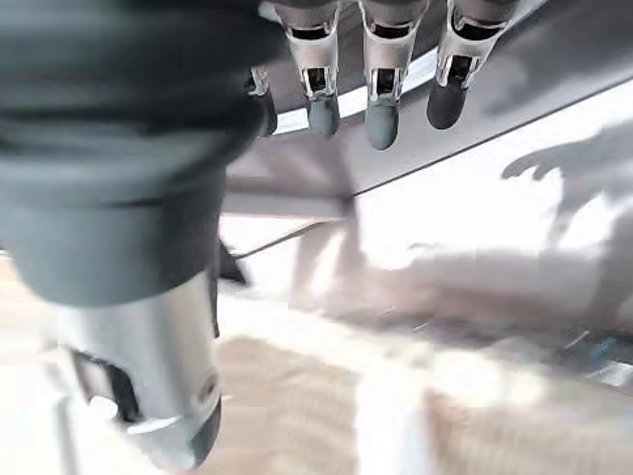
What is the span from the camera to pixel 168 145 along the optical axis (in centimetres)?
5.6

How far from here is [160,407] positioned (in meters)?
0.08

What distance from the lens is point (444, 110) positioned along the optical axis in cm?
16.5

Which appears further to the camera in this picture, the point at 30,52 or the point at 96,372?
the point at 96,372

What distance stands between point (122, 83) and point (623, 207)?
1.644ft

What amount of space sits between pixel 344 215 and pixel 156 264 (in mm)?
572

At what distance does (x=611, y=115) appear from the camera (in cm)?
42.3

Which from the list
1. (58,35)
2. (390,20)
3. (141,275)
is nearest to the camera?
(58,35)

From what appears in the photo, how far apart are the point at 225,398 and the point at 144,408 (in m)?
0.20

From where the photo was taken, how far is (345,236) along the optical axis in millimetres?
636

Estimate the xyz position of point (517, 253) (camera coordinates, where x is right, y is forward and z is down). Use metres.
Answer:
(0.239, 0.485, 0.019)

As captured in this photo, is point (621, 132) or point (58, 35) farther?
point (621, 132)

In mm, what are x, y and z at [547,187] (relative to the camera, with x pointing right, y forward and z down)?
(263, 463, -57)

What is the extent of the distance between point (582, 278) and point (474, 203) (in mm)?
145

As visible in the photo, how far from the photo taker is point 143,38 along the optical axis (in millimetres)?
46

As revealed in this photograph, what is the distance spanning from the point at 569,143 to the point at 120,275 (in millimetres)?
505

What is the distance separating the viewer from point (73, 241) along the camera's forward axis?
0.06m

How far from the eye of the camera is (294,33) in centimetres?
13.4

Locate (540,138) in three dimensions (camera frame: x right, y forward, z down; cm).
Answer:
(25.6, 46.5, -11.3)

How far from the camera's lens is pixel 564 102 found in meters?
0.43

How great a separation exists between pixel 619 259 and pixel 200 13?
496mm

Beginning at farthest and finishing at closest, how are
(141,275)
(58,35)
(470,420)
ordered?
(470,420), (141,275), (58,35)

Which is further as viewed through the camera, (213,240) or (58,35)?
(213,240)
